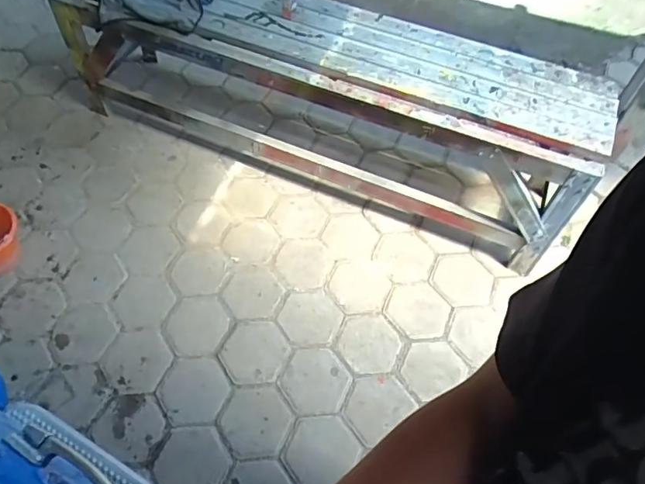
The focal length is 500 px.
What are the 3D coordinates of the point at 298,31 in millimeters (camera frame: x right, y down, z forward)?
(-73, -644, 1534)

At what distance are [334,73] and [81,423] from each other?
1220 mm

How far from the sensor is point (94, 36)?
167.6 centimetres

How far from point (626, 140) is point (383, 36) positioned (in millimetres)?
989

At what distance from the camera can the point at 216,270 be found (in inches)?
64.93

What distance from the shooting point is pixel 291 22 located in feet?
5.08

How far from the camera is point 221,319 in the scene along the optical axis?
5.177ft

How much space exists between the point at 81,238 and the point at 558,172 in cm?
150.4

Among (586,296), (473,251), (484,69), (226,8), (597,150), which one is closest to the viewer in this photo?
(586,296)

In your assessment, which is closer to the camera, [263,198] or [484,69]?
[484,69]

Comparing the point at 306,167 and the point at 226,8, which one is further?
the point at 306,167

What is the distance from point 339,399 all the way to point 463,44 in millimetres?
1089

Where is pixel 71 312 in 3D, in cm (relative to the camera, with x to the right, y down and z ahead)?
(-78.2, 21.9, 153.5)

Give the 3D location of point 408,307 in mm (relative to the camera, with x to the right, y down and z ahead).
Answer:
(276, 211, 1610)

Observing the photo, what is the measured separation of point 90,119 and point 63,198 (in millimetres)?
408

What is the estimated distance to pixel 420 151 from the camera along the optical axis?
1.92 metres

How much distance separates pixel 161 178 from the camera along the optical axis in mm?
1864

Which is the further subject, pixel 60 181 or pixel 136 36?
pixel 60 181

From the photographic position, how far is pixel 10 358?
4.744 feet

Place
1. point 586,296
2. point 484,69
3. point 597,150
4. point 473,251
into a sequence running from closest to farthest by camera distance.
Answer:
point 586,296 < point 597,150 < point 484,69 < point 473,251

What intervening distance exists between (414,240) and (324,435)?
0.72 m

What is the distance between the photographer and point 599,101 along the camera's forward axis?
133.9 centimetres

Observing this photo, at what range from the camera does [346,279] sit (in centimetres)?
166.6
